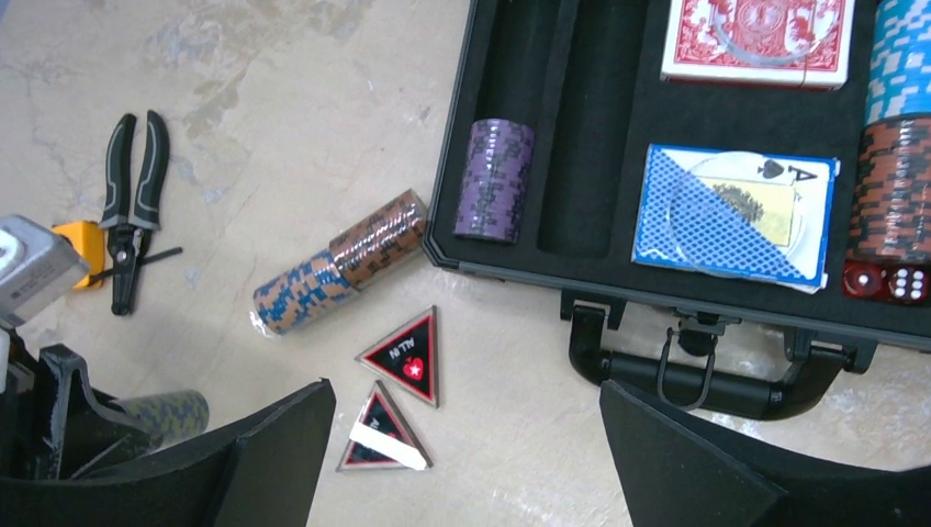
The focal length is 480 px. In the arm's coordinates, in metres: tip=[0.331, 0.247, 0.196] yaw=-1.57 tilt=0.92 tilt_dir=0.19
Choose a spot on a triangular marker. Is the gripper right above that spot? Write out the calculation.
Triangular marker: pixel (399, 357)
Going straight down, the gripper lands at: (532, 365)
Offset right in the image ≈ -0.093 m
Offset up in the image ≈ 0.006 m
Image right, in the arm's axes = (cos(yaw), sin(yaw)) = (cos(-1.57), sin(-1.57)) = (0.001, -1.000)
Image up, in the arm's axes = (-sin(yaw), cos(yaw)) = (1.000, 0.001)
Move = offset right × image right + offset up × image up = -0.093 × (0.001, -1.000) + 0.006 × (1.000, 0.001) = (0.006, 0.093) m
New position = tip + move = (0.331, 0.247) + (0.006, 0.093) = (0.337, 0.340) m
Length of the move = √(0.006² + 0.093²) = 0.093 m
Lined up (within 0.02 m)? 0.093 ≥ 0.02, so no
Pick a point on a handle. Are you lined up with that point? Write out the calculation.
Handle: pixel (156, 131)
Going straight down, the gripper lands at: (532, 365)
Offset right in the image ≈ -0.314 m
Offset up in the image ≈ 0.197 m
Image right, in the arm's axes = (cos(yaw), sin(yaw)) = (cos(-1.57), sin(-1.57)) = (0.001, -1.000)
Image up, in the arm's axes = (-sin(yaw), cos(yaw)) = (1.000, 0.001)
Move = offset right × image right + offset up × image up = -0.314 × (0.001, -1.000) + 0.197 × (1.000, 0.001) = (0.197, 0.314) m
New position = tip + move = (0.331, 0.247) + (0.197, 0.314) = (0.528, 0.561) m
Length of the move = √(0.197² + 0.314²) = 0.371 m
Lined up (within 0.02 m)? 0.371 ≥ 0.02, so no
